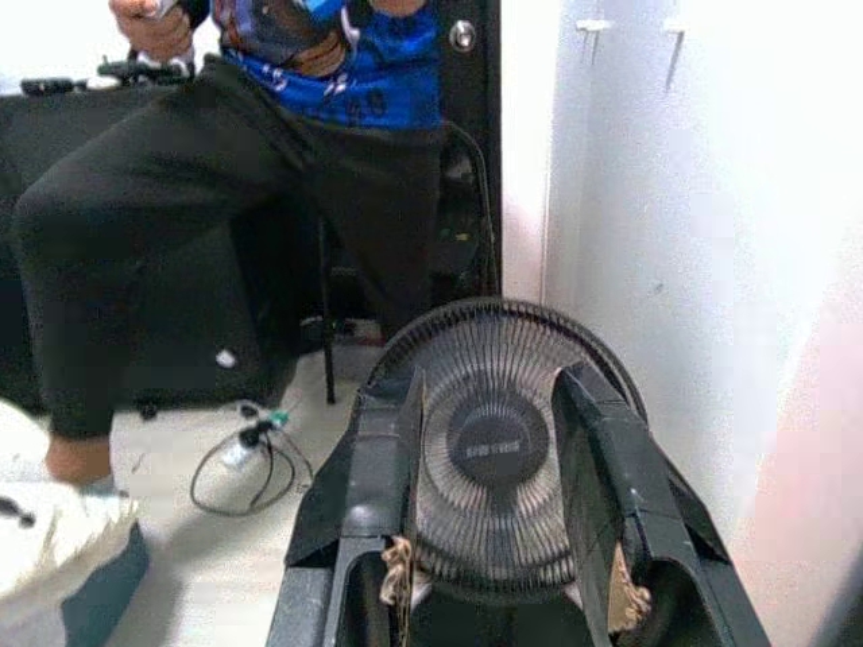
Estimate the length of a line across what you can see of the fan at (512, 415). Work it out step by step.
True size ≈ 32.6 cm
Edge pixels: (481, 299), (559, 591)
Size in pixels = √((559 - 481)² + (591 - 299)²) = 302 px
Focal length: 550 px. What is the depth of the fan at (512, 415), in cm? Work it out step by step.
Distance = focal length × true size / size in pixels = 550 × 32.6 / 302 = 59.4 cm
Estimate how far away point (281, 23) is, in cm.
69.5
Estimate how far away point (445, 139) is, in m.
0.85
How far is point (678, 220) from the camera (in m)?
0.65
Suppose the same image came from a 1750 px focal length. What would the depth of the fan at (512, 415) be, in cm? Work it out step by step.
Distance = focal length × true size / size in pixels = 1750 × 32.6 / 302 = 188.9 cm
